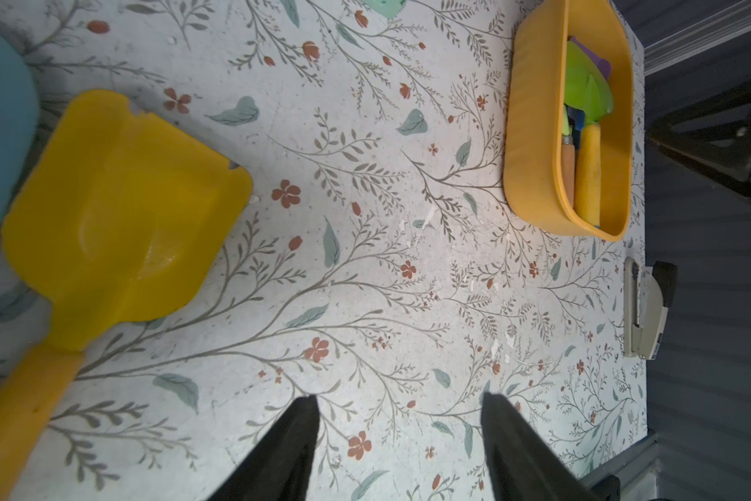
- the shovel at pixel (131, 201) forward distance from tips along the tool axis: 6.4 centimetres
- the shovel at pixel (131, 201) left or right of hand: Left
